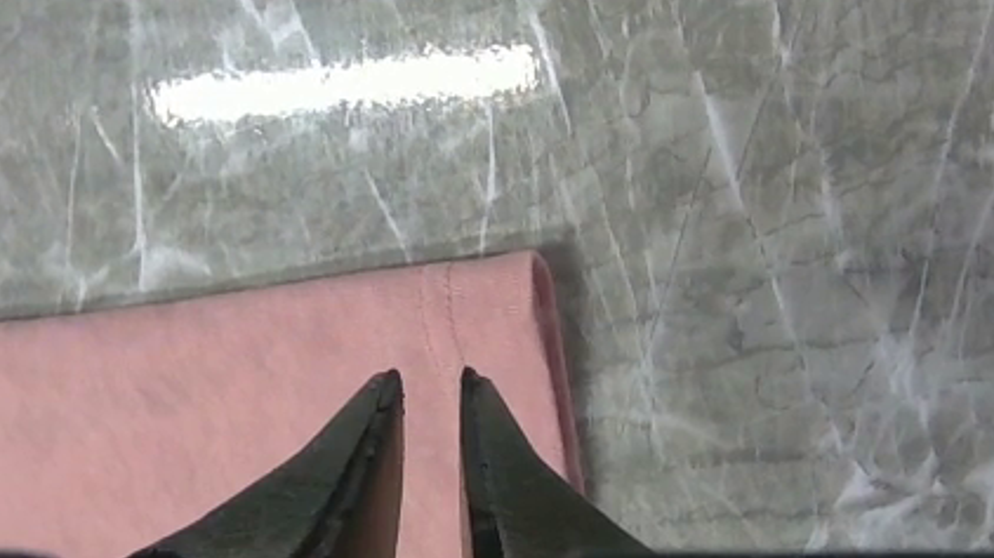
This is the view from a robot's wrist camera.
camera depth of the pink fabric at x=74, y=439 - 26.3cm
the pink fabric horizontal offset from tool tip - left: 10.5cm
